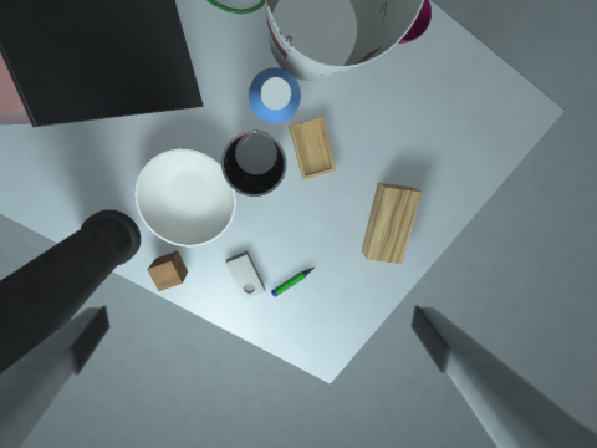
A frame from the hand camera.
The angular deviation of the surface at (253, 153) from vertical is 90°.
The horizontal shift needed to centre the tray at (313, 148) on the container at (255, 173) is 8.4 cm.
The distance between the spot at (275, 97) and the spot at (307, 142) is 16.6 cm.
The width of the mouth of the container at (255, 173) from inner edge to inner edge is 7.1 cm.
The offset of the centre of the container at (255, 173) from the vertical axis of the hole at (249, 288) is 21.9 cm.
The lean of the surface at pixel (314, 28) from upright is 90°.
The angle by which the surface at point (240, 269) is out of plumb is 90°.
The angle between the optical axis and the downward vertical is 19°.
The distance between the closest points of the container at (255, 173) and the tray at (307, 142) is 2.2 cm.
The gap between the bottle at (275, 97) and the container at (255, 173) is 1.1 cm.
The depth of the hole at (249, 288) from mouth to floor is 0.7 cm.
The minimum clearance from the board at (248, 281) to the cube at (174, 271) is 6.9 cm.
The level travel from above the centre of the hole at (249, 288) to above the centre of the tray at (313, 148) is 24.7 cm.
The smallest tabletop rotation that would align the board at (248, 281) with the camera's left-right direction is 69°.
